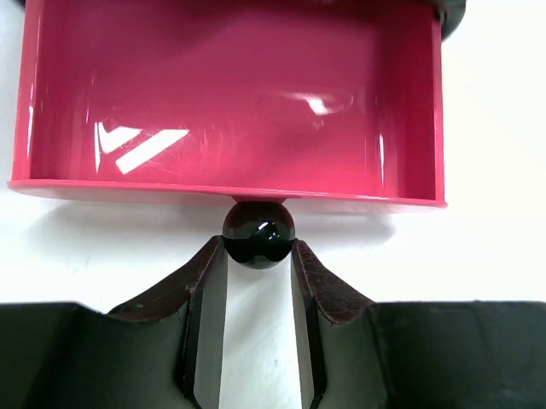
Operator: Please tell me the depth of pixel (228, 27) as seen from the camera.
Robot: 0.17 metres or so.
Operator: Please tell me the depth of pixel (444, 84) as seen from the camera.
Robot: 0.21 metres or so.
Operator: Please tell me the depth of pixel (20, 272) as seen from the camera.
Robot: 0.14 metres or so.
Operator: Please tell me the depth of pixel (293, 152) as seen from the camera.
Robot: 0.17 metres or so.
Operator: Please tell me the depth of pixel (138, 234) as seen from the camera.
Robot: 0.15 metres or so.
Operator: Please tell me the depth of pixel (46, 296) as seen from the camera.
Robot: 0.14 metres or so.
Operator: Determine whether pixel (185, 253) is located at a distance greater than 0.1 metres from the camera. Return a boolean.
Robot: True
Operator: I want to know how far pixel (293, 152) is from pixel (20, 272).
Robot: I'd say 0.13 metres.
